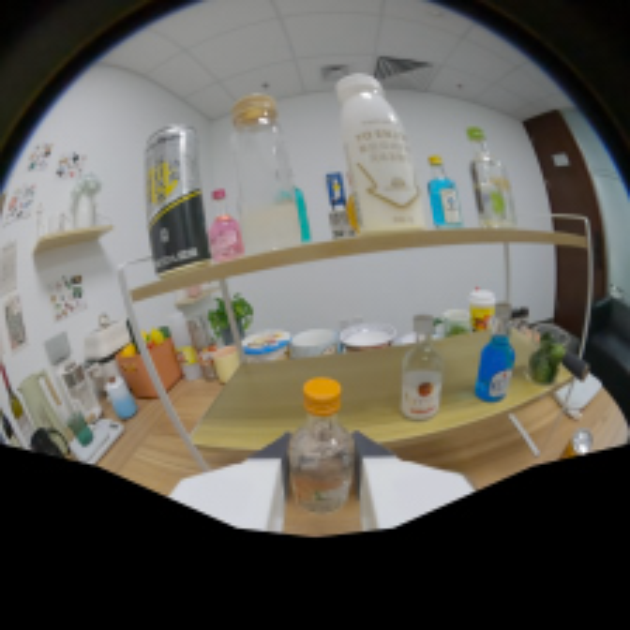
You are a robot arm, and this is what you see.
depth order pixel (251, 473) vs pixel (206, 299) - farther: pixel (206, 299)
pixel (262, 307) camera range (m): 2.10
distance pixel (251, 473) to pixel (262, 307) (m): 2.07
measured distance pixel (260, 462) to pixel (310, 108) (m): 2.39
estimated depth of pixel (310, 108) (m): 1.55
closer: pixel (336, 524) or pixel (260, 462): pixel (260, 462)
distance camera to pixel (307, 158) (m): 1.71
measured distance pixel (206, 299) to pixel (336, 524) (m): 1.54
